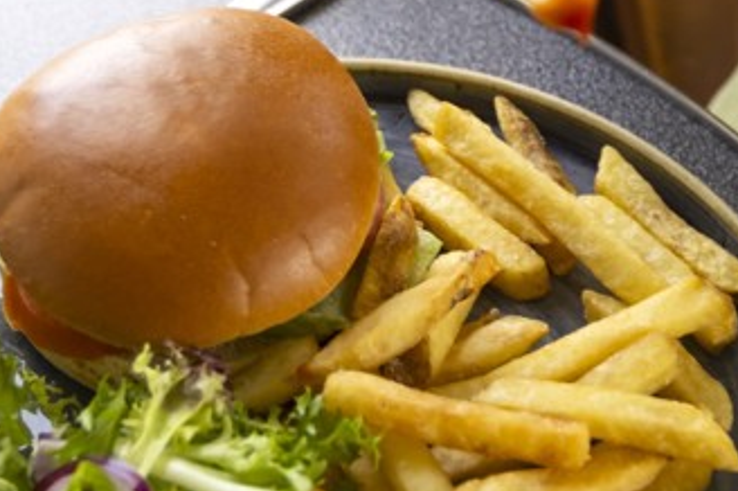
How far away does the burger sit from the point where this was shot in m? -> 0.628
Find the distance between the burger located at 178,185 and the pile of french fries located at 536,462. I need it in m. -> 0.126
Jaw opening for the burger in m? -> 0.112
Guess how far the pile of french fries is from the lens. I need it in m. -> 0.606
